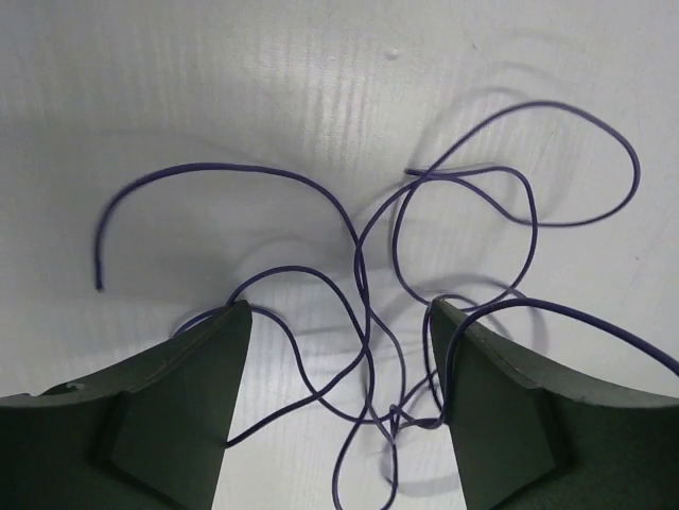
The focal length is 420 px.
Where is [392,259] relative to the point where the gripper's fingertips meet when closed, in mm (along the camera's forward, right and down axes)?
(15, 21, -18)

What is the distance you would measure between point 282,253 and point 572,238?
0.137 m

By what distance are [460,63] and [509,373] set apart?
10.5 centimetres

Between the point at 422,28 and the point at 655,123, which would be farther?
the point at 655,123

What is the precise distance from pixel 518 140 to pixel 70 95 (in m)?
0.149

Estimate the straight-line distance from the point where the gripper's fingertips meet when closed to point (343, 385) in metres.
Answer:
0.053

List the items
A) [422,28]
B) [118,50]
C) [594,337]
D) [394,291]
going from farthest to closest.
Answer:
[594,337]
[394,291]
[422,28]
[118,50]

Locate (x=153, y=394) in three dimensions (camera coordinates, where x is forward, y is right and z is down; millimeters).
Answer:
(78, -36, 25)

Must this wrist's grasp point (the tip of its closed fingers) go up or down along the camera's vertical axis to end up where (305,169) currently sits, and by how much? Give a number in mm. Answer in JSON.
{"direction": "up", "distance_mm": 47}

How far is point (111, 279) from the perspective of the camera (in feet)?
0.434

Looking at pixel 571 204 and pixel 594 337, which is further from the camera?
pixel 594 337

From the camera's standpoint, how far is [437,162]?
15.3 centimetres

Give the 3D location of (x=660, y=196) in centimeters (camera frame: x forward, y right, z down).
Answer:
(20.2, 15.6, -3.2)

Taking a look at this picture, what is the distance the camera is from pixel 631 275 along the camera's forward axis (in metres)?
0.222

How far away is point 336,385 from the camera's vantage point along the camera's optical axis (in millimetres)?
185

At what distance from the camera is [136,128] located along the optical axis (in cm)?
11.6

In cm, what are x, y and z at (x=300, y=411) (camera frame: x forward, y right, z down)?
(18.5, -1.8, 6.7)

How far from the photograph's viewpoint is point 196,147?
12.3 centimetres

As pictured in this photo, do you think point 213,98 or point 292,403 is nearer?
point 213,98

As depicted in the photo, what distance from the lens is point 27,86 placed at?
104mm

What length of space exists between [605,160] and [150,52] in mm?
180

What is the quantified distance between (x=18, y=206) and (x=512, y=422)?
0.448 ft

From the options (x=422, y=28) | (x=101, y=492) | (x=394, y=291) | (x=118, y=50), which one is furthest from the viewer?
(x=394, y=291)

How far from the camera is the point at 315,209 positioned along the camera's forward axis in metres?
0.145

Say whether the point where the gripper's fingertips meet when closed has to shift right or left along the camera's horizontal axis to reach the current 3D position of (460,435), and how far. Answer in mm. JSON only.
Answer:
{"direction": "right", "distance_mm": 35}

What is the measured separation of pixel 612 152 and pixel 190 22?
17.3 centimetres

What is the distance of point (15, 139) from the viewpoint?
108mm
